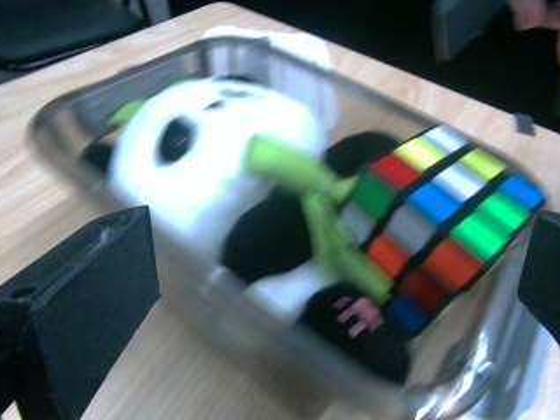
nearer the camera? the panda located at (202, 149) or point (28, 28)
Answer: The panda located at (202, 149).
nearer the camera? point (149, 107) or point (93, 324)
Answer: Point (93, 324).
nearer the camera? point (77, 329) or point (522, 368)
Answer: Point (77, 329).
